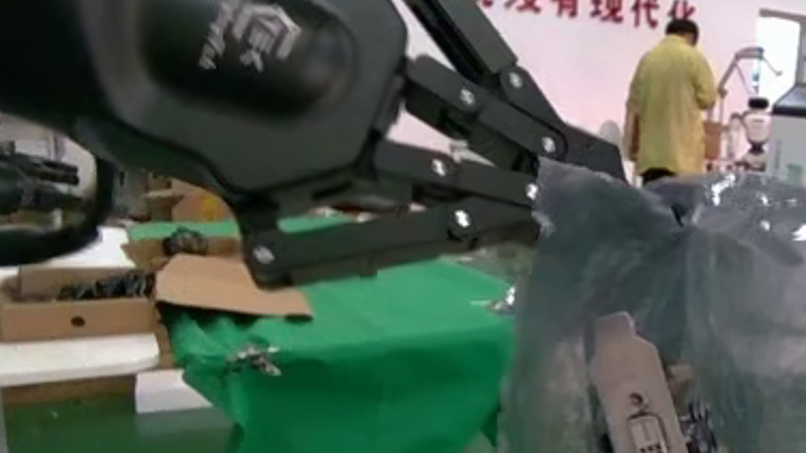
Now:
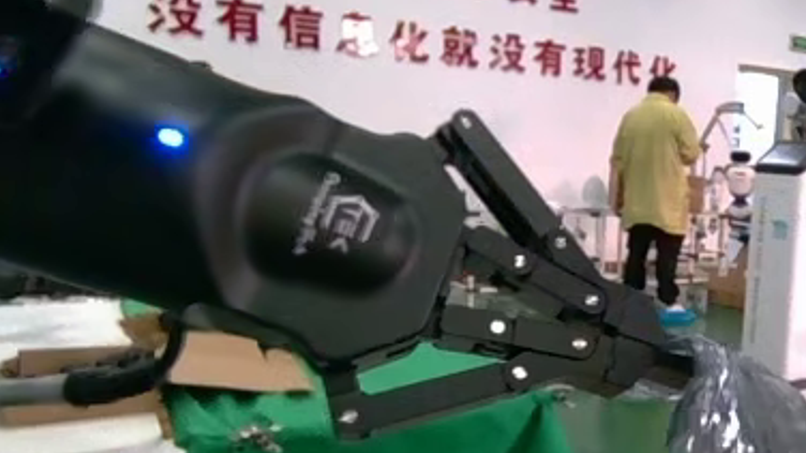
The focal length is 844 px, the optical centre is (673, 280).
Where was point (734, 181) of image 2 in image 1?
[751, 128]
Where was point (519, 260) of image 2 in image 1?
[467, 96]
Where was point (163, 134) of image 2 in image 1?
out of view
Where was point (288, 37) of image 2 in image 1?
out of view
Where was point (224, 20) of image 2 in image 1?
out of view
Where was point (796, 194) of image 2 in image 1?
out of view
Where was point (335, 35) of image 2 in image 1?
out of view
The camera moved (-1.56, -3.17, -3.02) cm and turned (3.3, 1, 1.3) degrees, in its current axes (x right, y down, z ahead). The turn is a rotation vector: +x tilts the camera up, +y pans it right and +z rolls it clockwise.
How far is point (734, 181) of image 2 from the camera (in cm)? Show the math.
Same point in image 1: (751, 128)
Lens distortion: small
With the camera's turn undone = (751, 128) rotated by (-3.3, -1, -1.3) degrees = (733, 176)
Parallax in y = 176 - 181 = -5 px, too small to triangulate
Depth by eye: about 630.3 cm
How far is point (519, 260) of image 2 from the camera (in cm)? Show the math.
Same point in image 1: (467, 96)
Lens distortion: small
With the camera's turn undone = (467, 96) rotated by (-3.3, -1, -1.3) degrees = (450, 150)
Parallax in y = 150 - 260 = -110 px
Pixels from centre = 150 - 280 = -130 px
Depth = (focal length * move down - pixels from centre * move ahead) / parallax = (844 * (-3.17) - (-130) * (-3.02)) / (-110) = (-2675.48 - 392.6) / (-110) = -3068.08 / (-110) = 27.9 cm
